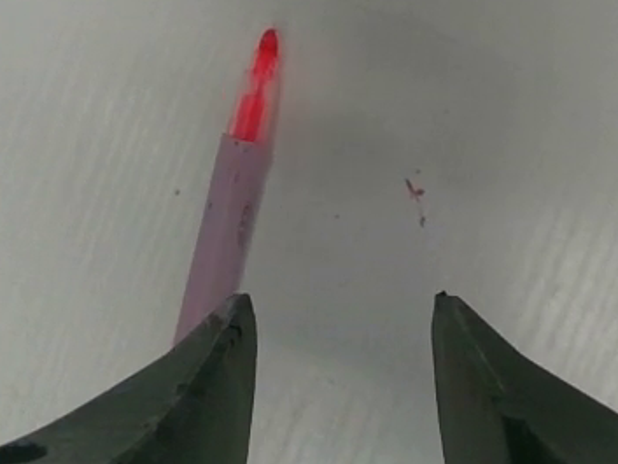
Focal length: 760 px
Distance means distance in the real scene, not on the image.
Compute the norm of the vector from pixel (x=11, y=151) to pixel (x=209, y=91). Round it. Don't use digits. Five centimetres.
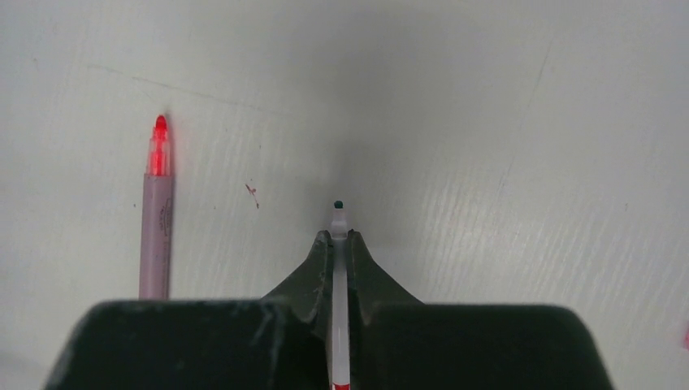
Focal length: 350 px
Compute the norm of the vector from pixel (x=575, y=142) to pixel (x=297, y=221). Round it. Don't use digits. Twelve centimetres.
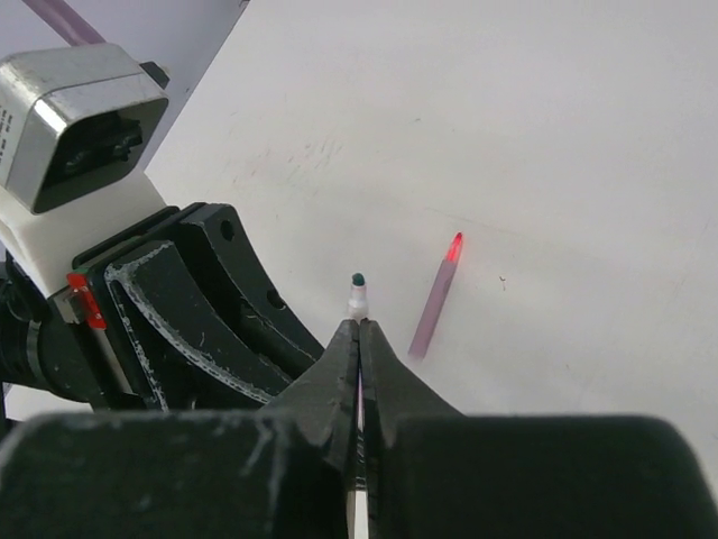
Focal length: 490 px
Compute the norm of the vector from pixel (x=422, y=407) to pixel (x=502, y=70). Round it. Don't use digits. Forty centimetres.
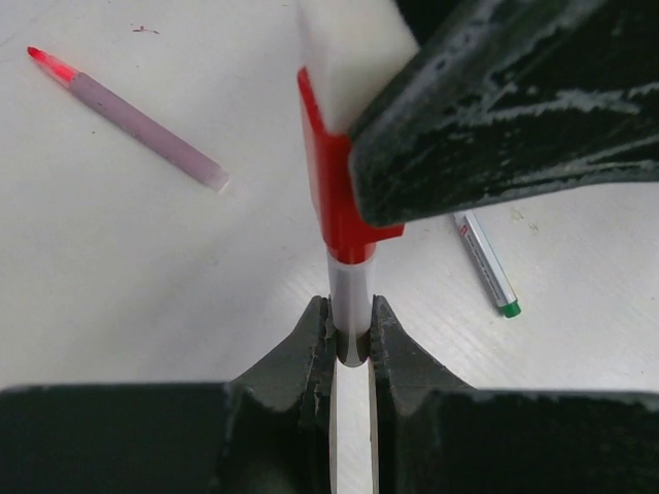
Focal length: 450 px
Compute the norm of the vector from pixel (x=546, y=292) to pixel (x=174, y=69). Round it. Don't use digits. Twenty-three centimetres.
